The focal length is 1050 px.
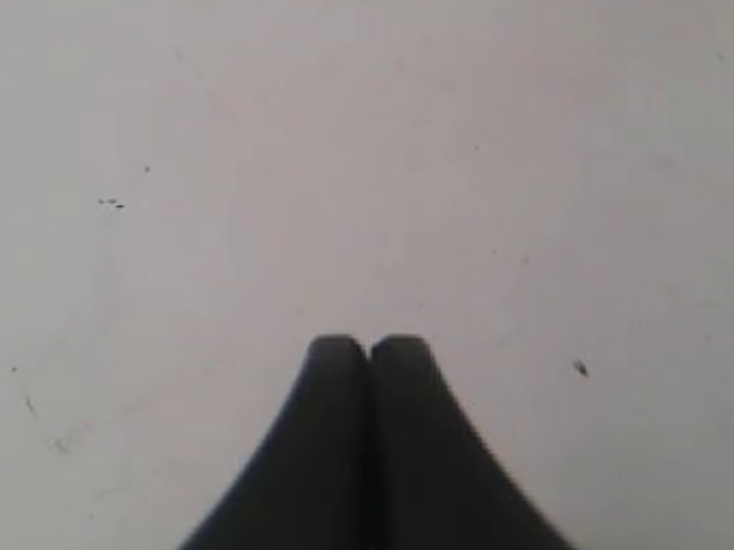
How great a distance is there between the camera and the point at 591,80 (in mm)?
311

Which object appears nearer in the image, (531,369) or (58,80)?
(531,369)

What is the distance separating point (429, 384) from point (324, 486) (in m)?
0.02

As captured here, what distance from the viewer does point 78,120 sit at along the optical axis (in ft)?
1.04

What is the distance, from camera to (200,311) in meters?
0.27

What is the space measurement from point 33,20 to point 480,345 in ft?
0.65

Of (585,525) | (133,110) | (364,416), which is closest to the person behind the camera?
(364,416)

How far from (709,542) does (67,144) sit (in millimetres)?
202

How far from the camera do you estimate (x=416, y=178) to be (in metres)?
0.29

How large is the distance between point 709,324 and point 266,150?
0.13m

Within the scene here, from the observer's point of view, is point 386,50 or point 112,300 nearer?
point 112,300

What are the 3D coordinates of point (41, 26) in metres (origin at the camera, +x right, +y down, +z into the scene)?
(-0.110, -0.084, 0.348)

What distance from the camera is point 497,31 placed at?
12.92 inches

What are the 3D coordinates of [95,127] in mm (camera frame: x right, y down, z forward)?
(-82, -44, 314)

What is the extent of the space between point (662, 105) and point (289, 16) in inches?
4.86

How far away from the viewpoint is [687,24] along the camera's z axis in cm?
32.4

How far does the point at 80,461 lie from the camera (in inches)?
9.66

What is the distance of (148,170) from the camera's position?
11.84 inches

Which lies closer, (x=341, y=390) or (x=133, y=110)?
(x=341, y=390)

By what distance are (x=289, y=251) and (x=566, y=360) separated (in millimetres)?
76

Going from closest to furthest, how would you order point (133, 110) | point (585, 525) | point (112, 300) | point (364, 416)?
1. point (364, 416)
2. point (585, 525)
3. point (112, 300)
4. point (133, 110)

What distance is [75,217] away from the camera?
0.29 meters

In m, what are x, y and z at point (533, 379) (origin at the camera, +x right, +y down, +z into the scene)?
(0.038, 0.024, 0.248)
